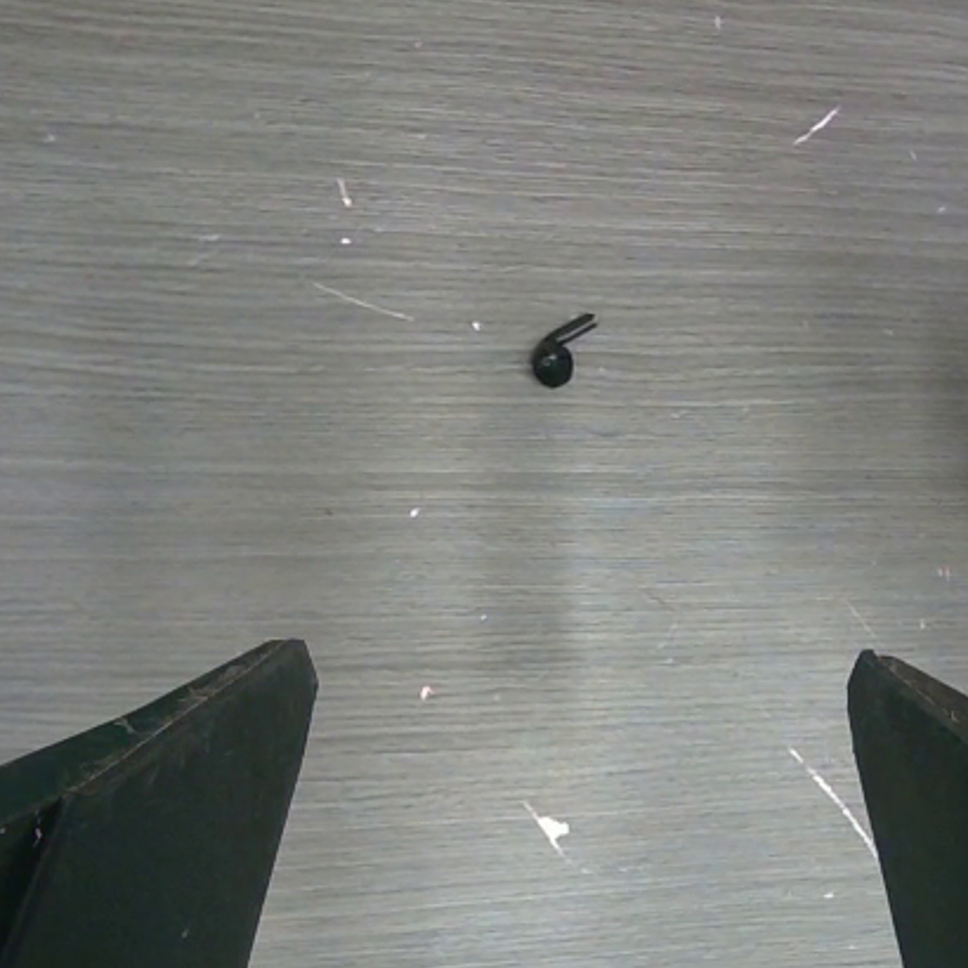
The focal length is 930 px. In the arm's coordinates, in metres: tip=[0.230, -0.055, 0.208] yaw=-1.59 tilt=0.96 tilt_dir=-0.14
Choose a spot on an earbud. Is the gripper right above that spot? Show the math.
Earbud: pixel (551, 355)
Going straight down, the gripper lands at: (490, 637)
Error right in the image ≈ 0.020 m
Error up in the image ≈ 0.103 m
Image right, in the arm's axes = (cos(yaw), sin(yaw)) = (cos(-1.59), sin(-1.59)) = (-0.019, -1.000)
Image up, in the arm's axes = (-sin(yaw), cos(yaw)) = (1.000, -0.019)
Move = error right * image right + error up * image up = 0.020 * (-0.019, -1.000) + 0.103 * (1.000, -0.019) = (0.103, -0.022) m
Target = tip + move = (0.230, -0.055) + (0.103, -0.022) = (0.333, -0.077) m
Length of the move = sqrt(0.103^2 + (-0.022)^2) = 0.105 m
Lined up (within 0.02 m)? 0.105 >= 0.02, so no
